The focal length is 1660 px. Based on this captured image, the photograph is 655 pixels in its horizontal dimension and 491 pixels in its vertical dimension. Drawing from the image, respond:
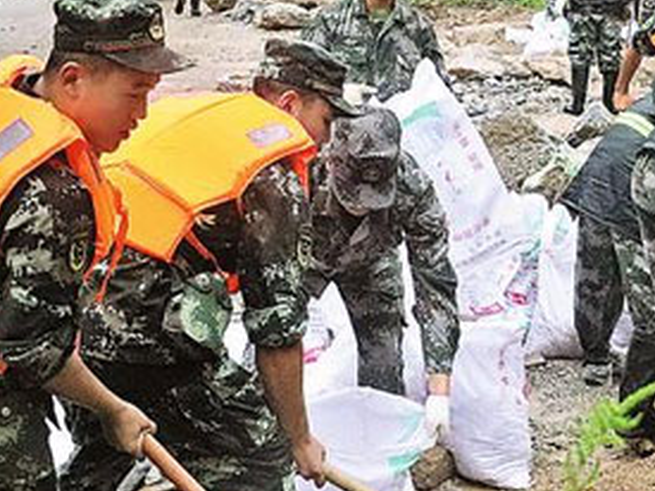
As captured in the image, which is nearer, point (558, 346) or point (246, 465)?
point (246, 465)

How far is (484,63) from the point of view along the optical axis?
42.5ft

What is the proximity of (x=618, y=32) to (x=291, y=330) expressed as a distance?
759 centimetres

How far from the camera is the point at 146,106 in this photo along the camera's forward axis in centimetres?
334

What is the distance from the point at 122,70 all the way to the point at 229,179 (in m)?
0.43

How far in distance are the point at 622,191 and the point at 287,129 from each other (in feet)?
8.25

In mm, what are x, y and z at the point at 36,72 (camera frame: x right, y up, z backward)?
(-559, 334, -3260)

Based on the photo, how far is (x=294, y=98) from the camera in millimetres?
3945

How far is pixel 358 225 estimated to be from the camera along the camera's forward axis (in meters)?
4.89

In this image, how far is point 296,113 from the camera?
3.95m

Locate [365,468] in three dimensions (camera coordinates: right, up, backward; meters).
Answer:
(0.10, -0.57, -4.22)

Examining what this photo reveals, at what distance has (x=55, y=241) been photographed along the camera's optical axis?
9.89 feet

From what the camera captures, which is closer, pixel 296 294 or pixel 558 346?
pixel 296 294

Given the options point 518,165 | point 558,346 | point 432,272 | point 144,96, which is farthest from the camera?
point 518,165

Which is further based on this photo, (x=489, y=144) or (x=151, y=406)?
(x=489, y=144)

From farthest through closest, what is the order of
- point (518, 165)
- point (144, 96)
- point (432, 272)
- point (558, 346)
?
point (518, 165) → point (558, 346) → point (432, 272) → point (144, 96)

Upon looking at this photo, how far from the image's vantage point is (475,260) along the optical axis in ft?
19.6

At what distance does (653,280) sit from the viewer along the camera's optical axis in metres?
5.37

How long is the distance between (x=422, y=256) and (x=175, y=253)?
1628mm

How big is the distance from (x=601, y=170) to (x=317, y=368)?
1.53m

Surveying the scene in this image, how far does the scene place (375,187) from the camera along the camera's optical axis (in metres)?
4.81

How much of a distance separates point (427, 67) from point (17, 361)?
3122 millimetres

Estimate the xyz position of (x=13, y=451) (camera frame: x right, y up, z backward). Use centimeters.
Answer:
(-60, -39, -323)
